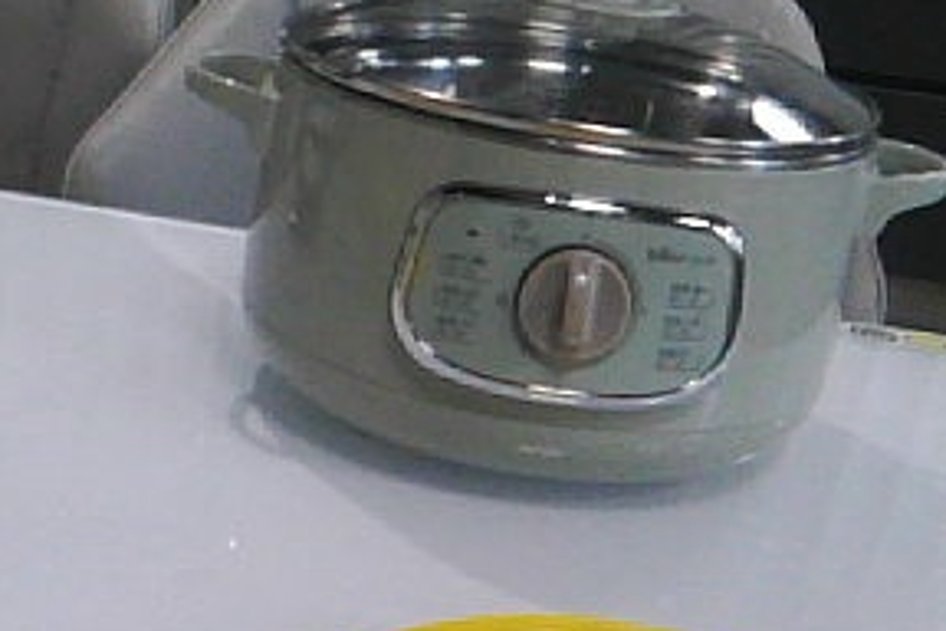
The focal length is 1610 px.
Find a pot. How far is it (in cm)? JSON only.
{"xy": [556, 228], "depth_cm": 54.9}
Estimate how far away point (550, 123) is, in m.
0.544
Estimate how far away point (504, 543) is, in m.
0.579
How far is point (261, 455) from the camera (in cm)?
62.2
